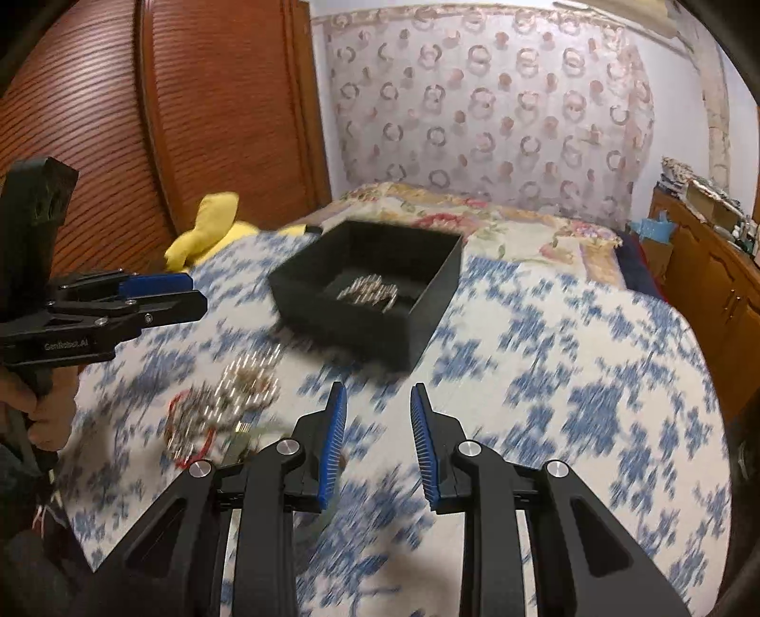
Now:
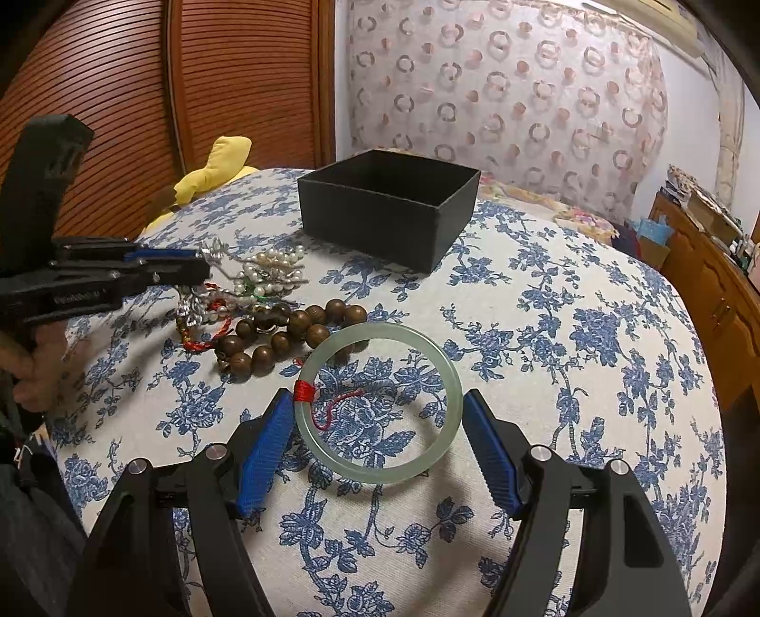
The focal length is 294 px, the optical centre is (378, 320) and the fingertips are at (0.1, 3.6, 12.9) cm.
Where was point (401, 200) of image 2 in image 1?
[368, 308]
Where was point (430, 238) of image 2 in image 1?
[404, 344]
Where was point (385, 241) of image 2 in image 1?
[362, 341]
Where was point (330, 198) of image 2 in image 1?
[302, 301]
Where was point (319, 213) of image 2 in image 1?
[292, 312]
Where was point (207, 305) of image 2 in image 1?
[191, 419]
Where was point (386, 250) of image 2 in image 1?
[364, 350]
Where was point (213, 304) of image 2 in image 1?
[197, 421]
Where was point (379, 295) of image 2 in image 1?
[357, 406]
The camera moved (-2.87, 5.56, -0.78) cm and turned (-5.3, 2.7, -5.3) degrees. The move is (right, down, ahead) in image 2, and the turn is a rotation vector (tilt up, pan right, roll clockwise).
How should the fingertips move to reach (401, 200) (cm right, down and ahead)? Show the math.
Same point in image 1: (368, 308)
Lens distortion: too large to triangulate
Estimated depth ≈ 18.7 cm
Right of the camera ≈ 1.5 cm
Down from the camera ≈ -8.2 cm
From the fingertips = (right, down, depth) - fingertips = (1.5, -8.2, 18.7) - (0.1, 3.6, 12.9) = (1.4, -11.8, 5.8) cm
Between the fingers? no
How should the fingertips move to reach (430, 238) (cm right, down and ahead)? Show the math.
Same point in image 1: (404, 344)
Lens distortion: small
Without the rotation = (404, 344) rotated by (5.3, -2.7, 5.3) degrees = (389, 318)
Parallax in y = 318 - 238 = 80 px
Pixels from centre = 318 - 320 = -2 px
Depth = (focal length · move down - pixels from centre · move ahead) / parallax = (294 · 5.56 - (-2) · (-0.78)) / 80 = (1634.64 - 1.56) / 80 = 1633.08 / 80 = 20.4 cm
Right of the camera ≈ 3.8 cm
Down from the camera ≈ -6.0 cm
From the fingertips = (right, down, depth) - fingertips = (3.8, -6.0, 20.4) - (0.1, 3.6, 12.9) = (3.7, -9.6, 7.5) cm
Between the fingers? no
